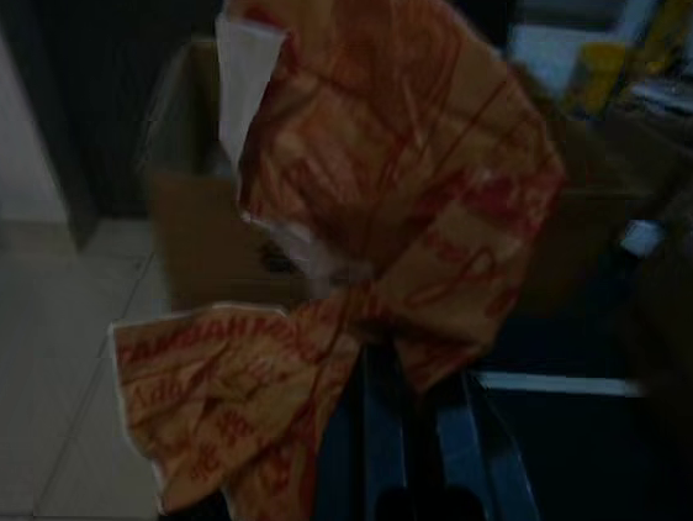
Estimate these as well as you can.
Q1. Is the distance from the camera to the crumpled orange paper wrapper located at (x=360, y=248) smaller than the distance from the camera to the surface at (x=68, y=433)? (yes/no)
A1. yes

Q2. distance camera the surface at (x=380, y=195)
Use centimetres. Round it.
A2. It's roughly 10 centimetres from the lens.

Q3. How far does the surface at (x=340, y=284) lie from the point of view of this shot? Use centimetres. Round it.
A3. Close to 11 centimetres.

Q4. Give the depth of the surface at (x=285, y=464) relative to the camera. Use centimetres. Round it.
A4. Around 11 centimetres.

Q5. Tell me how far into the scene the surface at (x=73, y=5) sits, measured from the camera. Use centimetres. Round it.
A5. About 93 centimetres from the camera.

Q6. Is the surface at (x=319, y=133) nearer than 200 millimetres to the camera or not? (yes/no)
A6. yes

